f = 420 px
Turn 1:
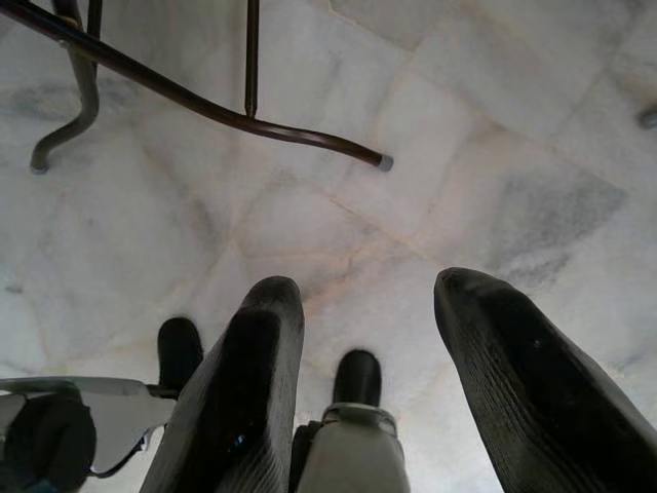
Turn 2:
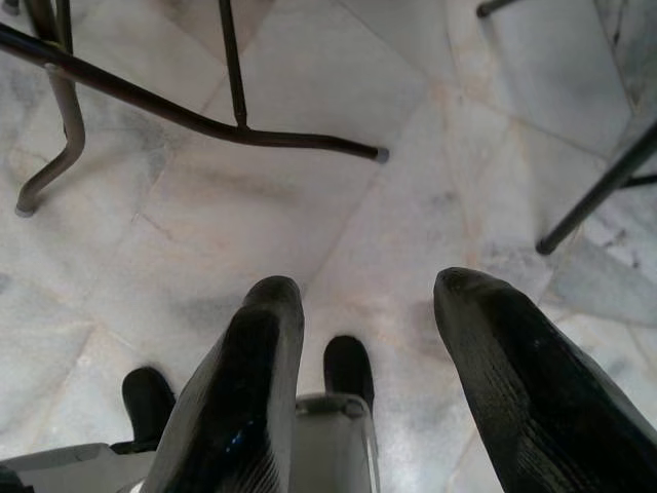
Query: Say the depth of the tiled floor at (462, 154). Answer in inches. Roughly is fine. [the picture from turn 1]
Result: 27
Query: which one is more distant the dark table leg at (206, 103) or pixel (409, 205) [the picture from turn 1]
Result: pixel (409, 205)
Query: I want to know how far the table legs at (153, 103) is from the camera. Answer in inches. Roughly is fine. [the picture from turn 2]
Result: 18
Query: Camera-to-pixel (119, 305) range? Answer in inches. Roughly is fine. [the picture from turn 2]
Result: 27
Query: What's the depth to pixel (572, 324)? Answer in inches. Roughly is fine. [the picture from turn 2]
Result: 25
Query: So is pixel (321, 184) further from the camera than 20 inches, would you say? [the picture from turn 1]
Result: yes
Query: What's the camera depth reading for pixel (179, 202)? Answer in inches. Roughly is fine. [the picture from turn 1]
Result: 29
